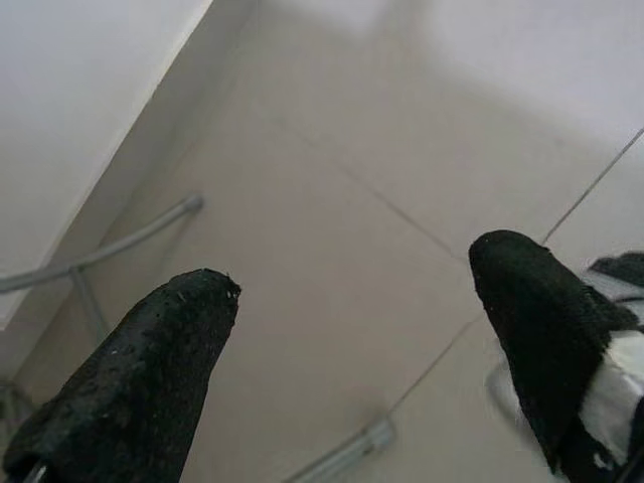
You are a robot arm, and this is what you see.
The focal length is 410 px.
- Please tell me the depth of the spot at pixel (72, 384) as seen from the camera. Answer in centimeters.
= 5.8
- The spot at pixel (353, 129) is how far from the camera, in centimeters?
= 62.9
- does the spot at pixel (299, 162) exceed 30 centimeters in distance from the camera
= Yes.
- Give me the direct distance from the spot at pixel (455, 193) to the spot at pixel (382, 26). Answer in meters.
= 0.317
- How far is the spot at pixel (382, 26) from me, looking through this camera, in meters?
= 0.649
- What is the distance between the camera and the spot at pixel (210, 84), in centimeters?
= 83.9
